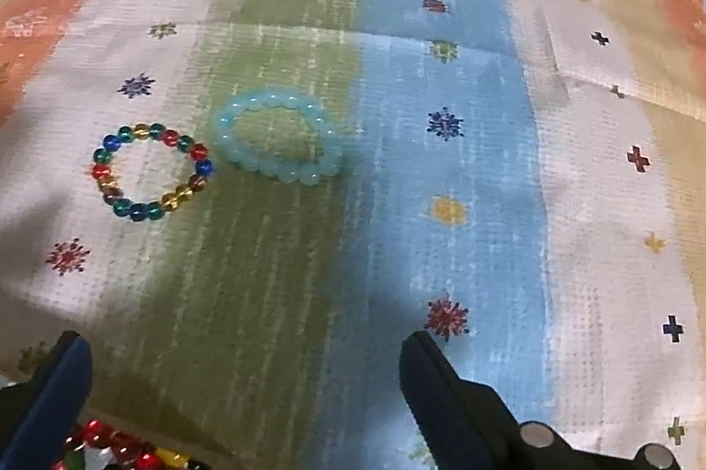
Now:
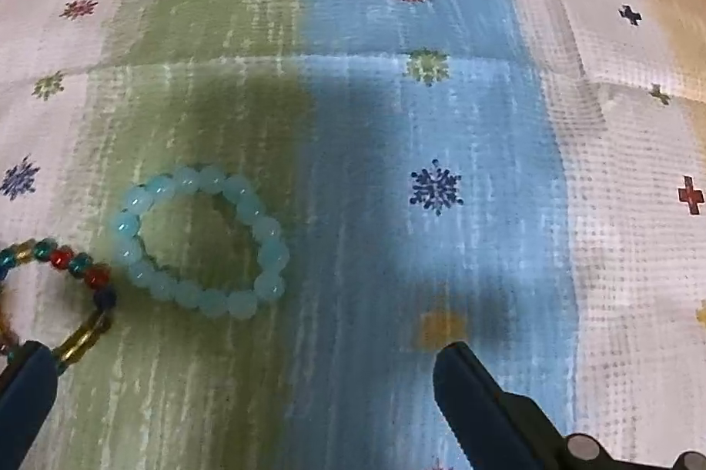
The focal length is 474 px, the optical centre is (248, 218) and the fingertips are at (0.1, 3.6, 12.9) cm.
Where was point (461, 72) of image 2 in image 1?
[467, 57]
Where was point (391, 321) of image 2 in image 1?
[413, 198]
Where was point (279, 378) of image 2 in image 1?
[333, 225]
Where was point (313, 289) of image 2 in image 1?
[359, 172]
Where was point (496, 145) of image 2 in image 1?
[489, 104]
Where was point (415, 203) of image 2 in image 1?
[430, 131]
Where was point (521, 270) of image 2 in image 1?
[504, 182]
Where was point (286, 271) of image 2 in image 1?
[340, 160]
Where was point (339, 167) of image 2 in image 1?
[379, 103]
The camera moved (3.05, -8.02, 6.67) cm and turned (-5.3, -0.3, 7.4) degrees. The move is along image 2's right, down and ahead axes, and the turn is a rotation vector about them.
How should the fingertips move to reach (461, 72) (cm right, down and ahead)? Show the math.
In image 1: (467, 57)
Lens distortion: too large to triangulate
Estimated depth ≈ 19.6 cm
Right of the camera ≈ 9.9 cm
Down from the camera ≈ -6.7 cm
From the fingertips = (right, down, depth) - fingertips = (9.9, -6.7, 19.6) - (0.1, 3.6, 12.9) = (9.8, -10.3, 6.7) cm
Between the fingers? no
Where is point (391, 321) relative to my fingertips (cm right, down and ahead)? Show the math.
In image 1: (413, 198)
Lens distortion: small
Corrected for the turn = (413, 198) rotated by (5.3, 0.3, -7.4) degrees = (411, 132)
Disparity in y = 132 - 321 = -189 px
Pixels from centre = 132 - 218 = -86 px
Depth = (focal length * move down - pixels from centre * move ahead) / disparity = (474 * (-8.02) - (-86) * 6.67) / (-189) = (-3801.48 - (-573.62)) / (-189) = -3227.86 / (-189) = 17.1 cm
Right of the camera ≈ 5.4 cm
Down from the camera ≈ 3.9 cm
From the fingertips = (right, down, depth) - fingertips = (5.4, 3.9, 17.1) - (0.1, 3.6, 12.9) = (5.3, 0.3, 4.2) cm
Between the fingers? no
